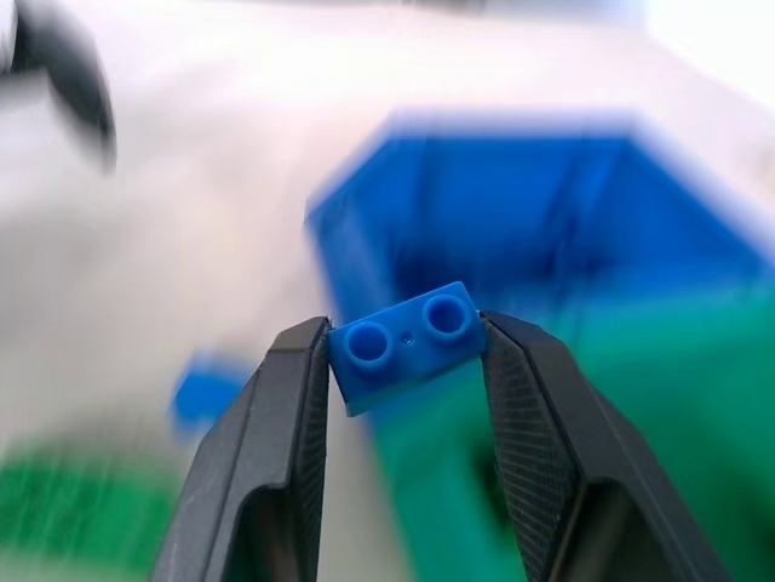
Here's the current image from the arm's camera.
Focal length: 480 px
Prompt: If I'm looking through this camera, how far away is the small blue block at <431, 332>? In inches, please. Roughly is fine. Reply in plain English.
Response: I'd estimate 4 inches.

